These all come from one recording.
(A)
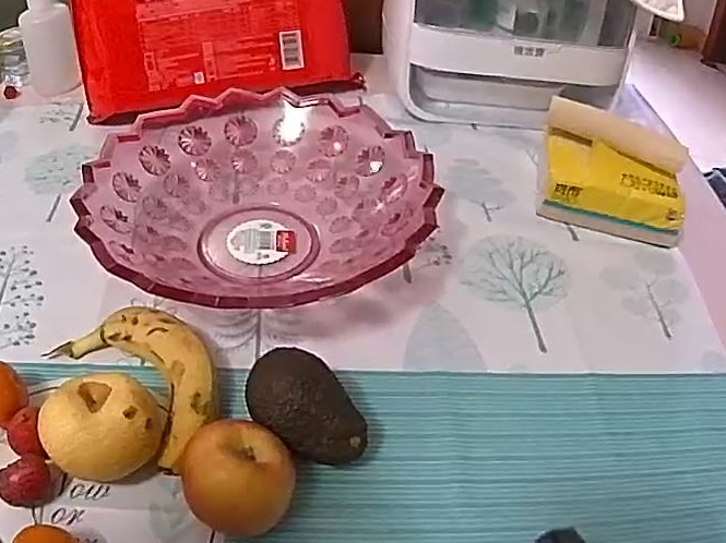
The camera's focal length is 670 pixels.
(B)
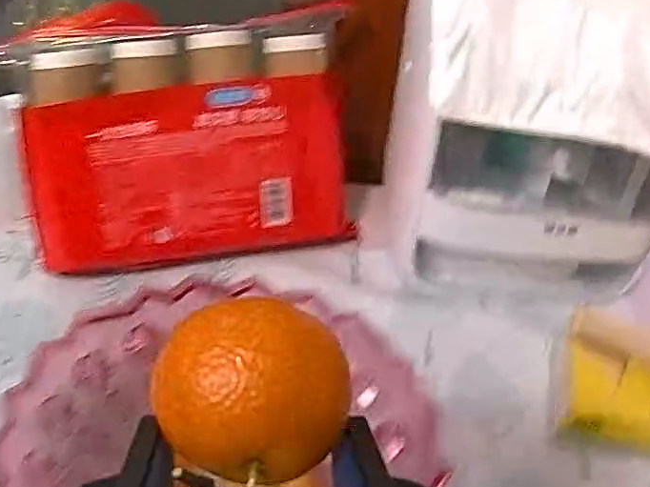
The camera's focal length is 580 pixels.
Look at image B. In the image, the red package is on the left.
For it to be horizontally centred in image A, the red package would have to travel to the right.
